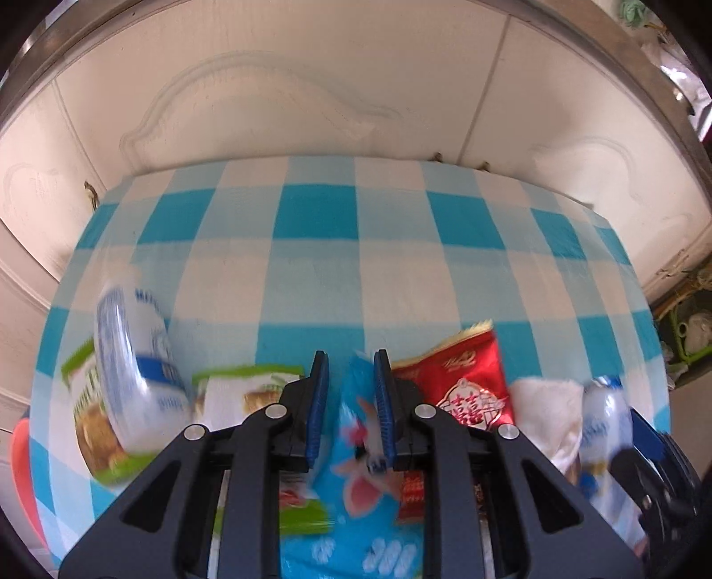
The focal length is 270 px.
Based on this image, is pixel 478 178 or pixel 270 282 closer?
pixel 270 282

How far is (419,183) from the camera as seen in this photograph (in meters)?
0.206

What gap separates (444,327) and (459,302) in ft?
0.067

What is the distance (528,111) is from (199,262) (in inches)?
11.51

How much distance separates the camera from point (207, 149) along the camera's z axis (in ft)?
0.665

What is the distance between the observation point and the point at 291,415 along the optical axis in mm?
76

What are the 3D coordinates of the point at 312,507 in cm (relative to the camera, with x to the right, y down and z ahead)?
(-1.6, 8.7, 8.4)

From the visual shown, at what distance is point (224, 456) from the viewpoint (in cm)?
6.1

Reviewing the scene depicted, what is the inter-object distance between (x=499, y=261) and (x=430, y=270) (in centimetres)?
5.7

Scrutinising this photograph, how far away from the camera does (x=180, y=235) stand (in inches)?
6.43

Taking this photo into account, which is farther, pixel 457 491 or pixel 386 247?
pixel 386 247

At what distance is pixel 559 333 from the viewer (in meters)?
0.148

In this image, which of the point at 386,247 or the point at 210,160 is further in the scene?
the point at 210,160

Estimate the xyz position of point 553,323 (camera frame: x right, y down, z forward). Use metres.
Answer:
(0.141, 0.023, 0.152)

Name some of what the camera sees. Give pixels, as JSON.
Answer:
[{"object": "blue wrapper", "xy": [356, 467]}]

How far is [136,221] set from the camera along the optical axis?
0.553ft

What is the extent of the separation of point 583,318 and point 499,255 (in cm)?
9.1

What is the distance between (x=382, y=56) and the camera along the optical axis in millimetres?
143
